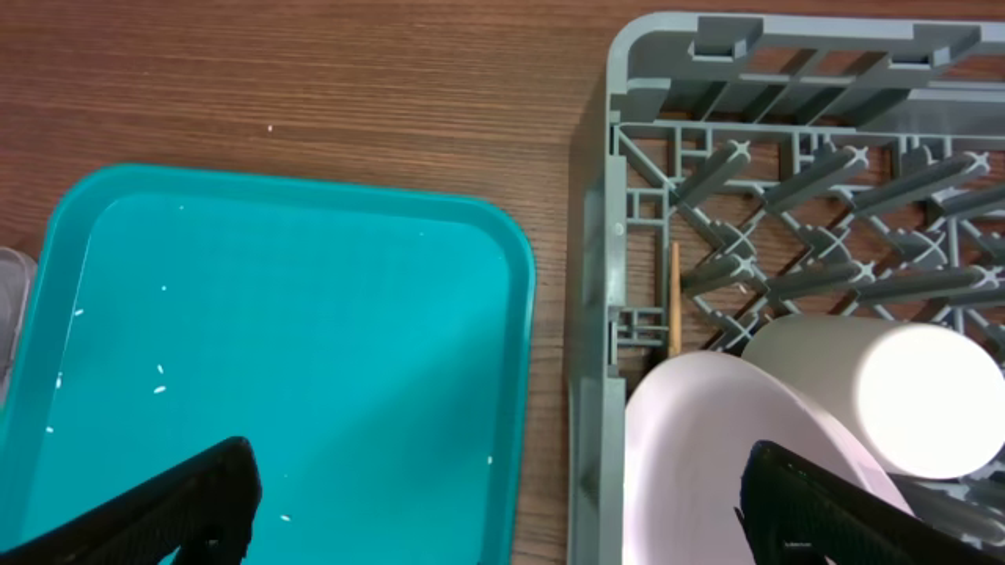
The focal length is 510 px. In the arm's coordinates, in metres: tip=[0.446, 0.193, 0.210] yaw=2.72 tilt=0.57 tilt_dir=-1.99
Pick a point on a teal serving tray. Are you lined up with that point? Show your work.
Teal serving tray: pixel (288, 313)
Going straight down, the gripper lands at: (501, 388)
Gap right in the image ≈ -0.133 m
Gap up in the image ≈ 0.045 m
Image right, in the arm's axes = (cos(yaw), sin(yaw)) = (cos(2.72), sin(2.72)) = (-0.912, 0.409)
Image up, in the arm's axes = (-sin(yaw), cos(yaw)) = (-0.409, -0.912)
Move = gap right × image right + gap up × image up = -0.133 × (-0.912, 0.409) + 0.045 × (-0.409, -0.912) = (0.103, -0.095) m
Goal = tip + move = (0.446, 0.193) + (0.103, -0.095) = (0.549, 0.098) m
Length of the move = √(0.103² + (-0.095)²) = 0.140 m
Lined up (within 0.02 m)? 0.140 ≥ 0.02, so no
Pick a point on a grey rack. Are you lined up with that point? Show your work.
Grey rack: pixel (682, 94)
Going straight down, the gripper lands at: (501, 388)
Gap right in the image ≈ 0.101 m
Gap up in the image ≈ 0.165 m
Image right, in the arm's axes = (cos(yaw), sin(yaw)) = (cos(2.72), sin(2.72)) = (-0.912, 0.409)
Image up, in the arm's axes = (-sin(yaw), cos(yaw)) = (-0.409, -0.912)
Move = gap right × image right + gap up × image up = 0.101 × (-0.912, 0.409) + 0.165 × (-0.409, -0.912) = (-0.160, -0.109) m
Goal = tip + move = (0.446, 0.193) + (-0.160, -0.109) = (0.286, 0.084) m
Length of the move = √((-0.160)² + (-0.109)²) = 0.194 m
Lined up (within 0.02 m)? 0.194 ≥ 0.02, so no
